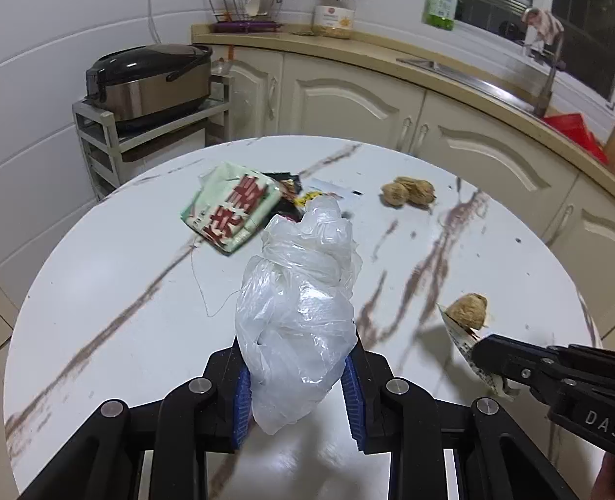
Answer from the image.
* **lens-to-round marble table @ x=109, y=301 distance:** 21.8 cm.
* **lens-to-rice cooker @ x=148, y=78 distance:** 65.6 cm.
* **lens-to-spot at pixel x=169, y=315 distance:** 21.9 cm.
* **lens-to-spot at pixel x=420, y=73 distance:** 65.7 cm.
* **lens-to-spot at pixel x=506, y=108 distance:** 58.7 cm.
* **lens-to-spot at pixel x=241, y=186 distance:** 29.2 cm.
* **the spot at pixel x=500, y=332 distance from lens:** 24.1 cm.
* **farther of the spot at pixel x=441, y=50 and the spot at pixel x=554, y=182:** The spot at pixel x=441, y=50.
